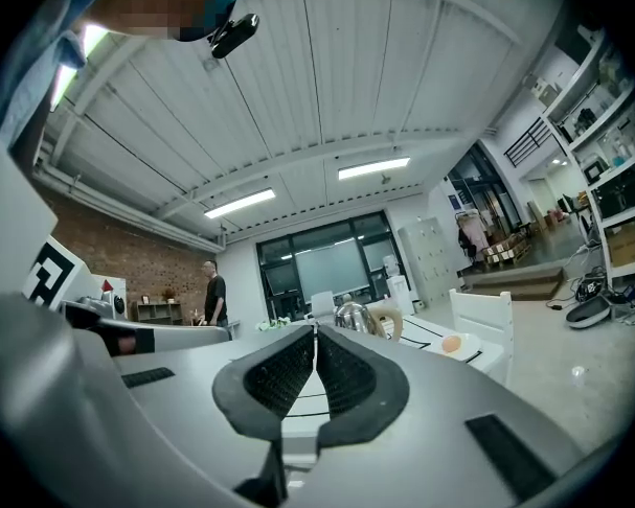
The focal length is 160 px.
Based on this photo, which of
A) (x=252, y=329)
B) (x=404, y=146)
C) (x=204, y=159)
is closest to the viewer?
(x=204, y=159)

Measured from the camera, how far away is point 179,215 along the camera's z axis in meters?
2.441

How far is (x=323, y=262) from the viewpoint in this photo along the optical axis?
3.939 meters

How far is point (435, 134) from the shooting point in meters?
1.836

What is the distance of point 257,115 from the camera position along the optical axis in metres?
1.308

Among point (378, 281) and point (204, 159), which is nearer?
point (204, 159)

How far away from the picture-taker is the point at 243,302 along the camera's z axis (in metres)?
3.617

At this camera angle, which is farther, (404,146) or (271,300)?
(271,300)

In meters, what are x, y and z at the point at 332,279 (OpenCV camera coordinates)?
(0.357, 0.625, 3.843)

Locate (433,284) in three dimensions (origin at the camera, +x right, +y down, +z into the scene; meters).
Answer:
(2.357, 0.632, 2.814)

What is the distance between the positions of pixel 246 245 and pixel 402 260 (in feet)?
12.744

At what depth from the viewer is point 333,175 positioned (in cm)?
268.8

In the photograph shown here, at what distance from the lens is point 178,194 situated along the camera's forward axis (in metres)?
1.868

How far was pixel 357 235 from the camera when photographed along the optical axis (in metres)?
3.984

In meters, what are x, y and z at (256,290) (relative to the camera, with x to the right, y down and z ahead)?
(-1.461, 0.875, 3.659)

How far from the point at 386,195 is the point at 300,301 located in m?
3.378

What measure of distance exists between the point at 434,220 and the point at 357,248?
1.936 meters

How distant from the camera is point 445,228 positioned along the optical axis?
11.252 ft

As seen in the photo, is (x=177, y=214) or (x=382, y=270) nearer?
(x=177, y=214)

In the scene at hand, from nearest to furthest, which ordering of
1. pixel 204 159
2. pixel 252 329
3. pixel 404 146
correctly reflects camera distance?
pixel 204 159
pixel 404 146
pixel 252 329

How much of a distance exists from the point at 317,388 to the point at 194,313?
349.8 cm

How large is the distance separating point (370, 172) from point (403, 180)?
1.091 m

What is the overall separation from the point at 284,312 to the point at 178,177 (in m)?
3.495
